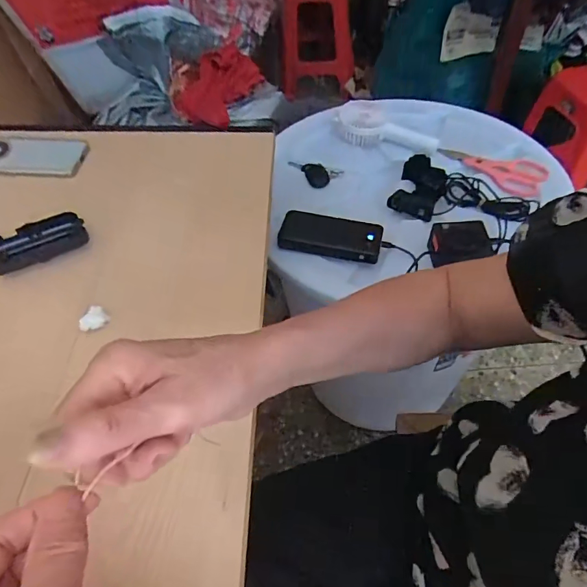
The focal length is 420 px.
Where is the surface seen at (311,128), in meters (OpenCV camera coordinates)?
(0.042, -0.321, 0.872)

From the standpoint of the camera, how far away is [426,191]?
0.733 metres

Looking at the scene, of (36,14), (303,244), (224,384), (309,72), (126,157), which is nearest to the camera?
(224,384)

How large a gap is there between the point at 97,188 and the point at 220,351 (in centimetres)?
62.2

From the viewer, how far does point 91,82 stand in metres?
1.210

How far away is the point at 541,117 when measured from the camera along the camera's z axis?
4.852 feet

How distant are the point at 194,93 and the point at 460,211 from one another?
0.754 meters

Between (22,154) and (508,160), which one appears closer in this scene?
(22,154)

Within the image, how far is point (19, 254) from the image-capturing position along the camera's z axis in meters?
0.522

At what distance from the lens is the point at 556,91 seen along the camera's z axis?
4.708ft

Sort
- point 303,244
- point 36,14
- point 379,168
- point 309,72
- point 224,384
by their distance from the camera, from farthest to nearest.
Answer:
1. point 309,72
2. point 36,14
3. point 379,168
4. point 303,244
5. point 224,384

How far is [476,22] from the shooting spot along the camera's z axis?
1919mm

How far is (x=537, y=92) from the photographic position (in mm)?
2028

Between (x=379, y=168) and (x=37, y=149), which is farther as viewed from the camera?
(x=379, y=168)

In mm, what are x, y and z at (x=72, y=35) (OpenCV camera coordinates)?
(-509, -596, 1103)

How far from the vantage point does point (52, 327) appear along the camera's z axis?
52.9cm

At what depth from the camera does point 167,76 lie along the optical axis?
116.3cm

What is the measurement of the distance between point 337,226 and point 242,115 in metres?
0.649

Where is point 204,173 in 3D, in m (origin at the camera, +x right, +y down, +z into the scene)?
(-0.150, -0.205, 0.779)

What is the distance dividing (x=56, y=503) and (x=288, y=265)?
0.479 metres

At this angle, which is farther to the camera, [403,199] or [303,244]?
[403,199]

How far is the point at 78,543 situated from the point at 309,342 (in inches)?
6.26

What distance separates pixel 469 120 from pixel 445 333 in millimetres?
695
